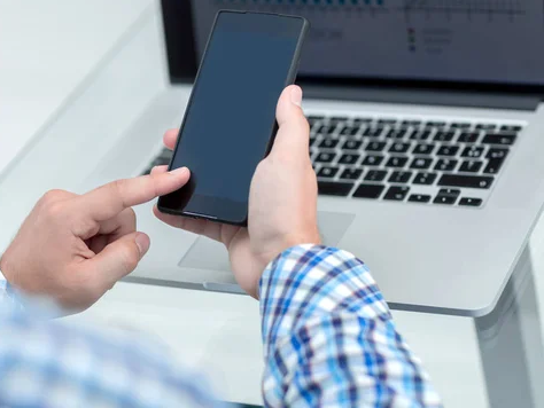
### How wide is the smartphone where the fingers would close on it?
About 6 cm.

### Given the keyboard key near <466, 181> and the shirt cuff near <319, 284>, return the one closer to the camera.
The shirt cuff.

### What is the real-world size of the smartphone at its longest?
About 15 cm.

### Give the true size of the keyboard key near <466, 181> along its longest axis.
About 4 cm.

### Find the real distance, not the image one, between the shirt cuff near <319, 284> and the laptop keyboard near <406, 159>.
About 35 cm.

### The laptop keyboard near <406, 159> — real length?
About 27 cm.

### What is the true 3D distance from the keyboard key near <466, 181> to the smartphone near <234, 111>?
About 21 cm.

